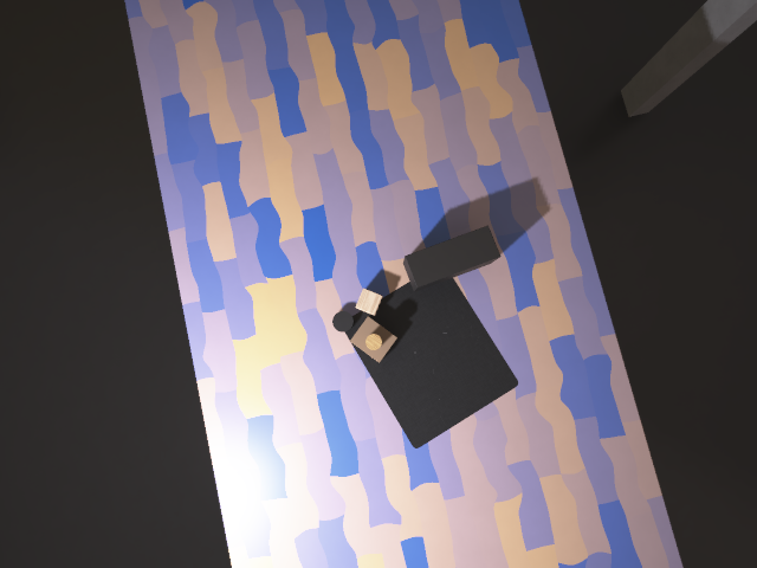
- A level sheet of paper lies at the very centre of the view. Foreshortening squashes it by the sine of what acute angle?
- 84°
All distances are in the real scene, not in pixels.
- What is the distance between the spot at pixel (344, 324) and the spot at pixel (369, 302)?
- 0.070 m
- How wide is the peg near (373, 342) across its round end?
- 0.031 m
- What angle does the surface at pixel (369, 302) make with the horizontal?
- 0°
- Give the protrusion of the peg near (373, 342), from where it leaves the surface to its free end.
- 0.039 m
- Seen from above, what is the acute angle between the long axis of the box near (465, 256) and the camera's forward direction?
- 74°
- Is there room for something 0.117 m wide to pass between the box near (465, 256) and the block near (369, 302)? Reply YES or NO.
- NO
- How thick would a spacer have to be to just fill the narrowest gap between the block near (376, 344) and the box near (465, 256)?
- 0.096 m
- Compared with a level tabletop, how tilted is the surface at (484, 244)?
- 0°
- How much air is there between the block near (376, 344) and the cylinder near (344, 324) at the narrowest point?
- 0.014 m
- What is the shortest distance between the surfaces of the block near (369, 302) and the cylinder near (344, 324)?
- 0.017 m
